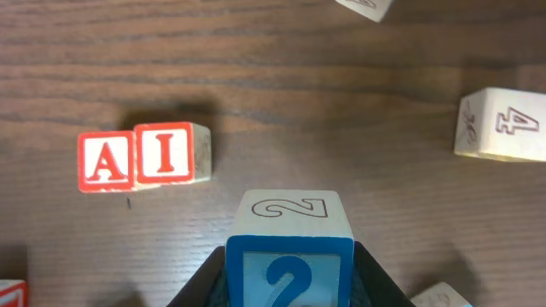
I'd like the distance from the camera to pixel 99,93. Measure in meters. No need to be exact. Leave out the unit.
0.20

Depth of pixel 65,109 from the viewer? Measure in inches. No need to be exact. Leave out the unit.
8

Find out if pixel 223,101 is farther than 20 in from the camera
no

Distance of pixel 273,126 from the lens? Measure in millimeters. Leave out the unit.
188

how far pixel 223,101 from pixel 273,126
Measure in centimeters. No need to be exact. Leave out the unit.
3

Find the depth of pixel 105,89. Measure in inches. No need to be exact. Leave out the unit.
8

